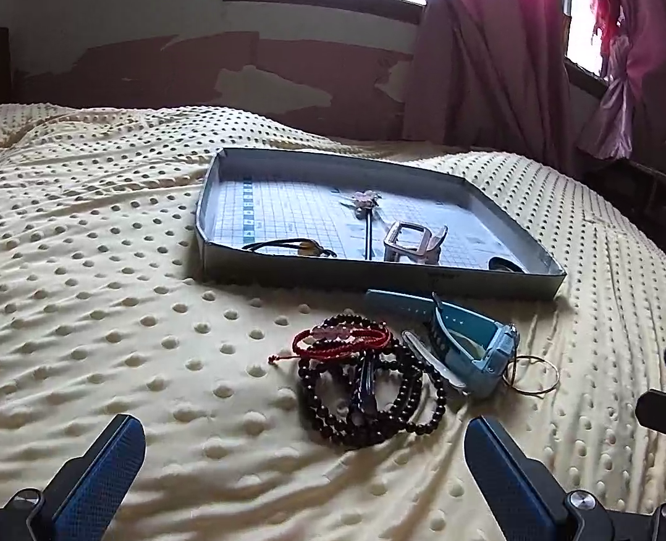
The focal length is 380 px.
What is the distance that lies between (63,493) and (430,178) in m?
0.529

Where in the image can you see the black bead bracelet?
(370, 394)

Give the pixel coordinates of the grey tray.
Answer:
[534, 271]

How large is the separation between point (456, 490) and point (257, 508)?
9.4 cm

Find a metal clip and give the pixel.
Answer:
(414,243)

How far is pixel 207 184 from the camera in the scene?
0.345 meters

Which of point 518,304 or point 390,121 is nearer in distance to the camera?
point 518,304

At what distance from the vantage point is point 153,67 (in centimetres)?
103.7

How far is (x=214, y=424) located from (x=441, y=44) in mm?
1259

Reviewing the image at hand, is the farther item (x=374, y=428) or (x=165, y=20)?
(x=165, y=20)

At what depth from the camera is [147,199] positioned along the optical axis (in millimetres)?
344

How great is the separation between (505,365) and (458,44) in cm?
119.5

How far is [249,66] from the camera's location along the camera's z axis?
107.8cm

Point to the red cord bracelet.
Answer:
(341, 340)

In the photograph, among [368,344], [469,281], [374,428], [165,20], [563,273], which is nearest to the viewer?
[374,428]

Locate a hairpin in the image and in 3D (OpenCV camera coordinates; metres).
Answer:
(369, 222), at (0.038, -0.051, 0.395)

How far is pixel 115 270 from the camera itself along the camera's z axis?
0.759 ft

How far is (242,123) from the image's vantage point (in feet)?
2.034

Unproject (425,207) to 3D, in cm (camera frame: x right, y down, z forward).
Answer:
(11.7, -8.1, 46.8)

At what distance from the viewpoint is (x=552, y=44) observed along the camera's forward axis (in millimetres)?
926

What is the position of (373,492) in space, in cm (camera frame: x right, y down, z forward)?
(2.0, 9.8, 14.9)

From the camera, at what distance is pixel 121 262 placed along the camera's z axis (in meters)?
0.242
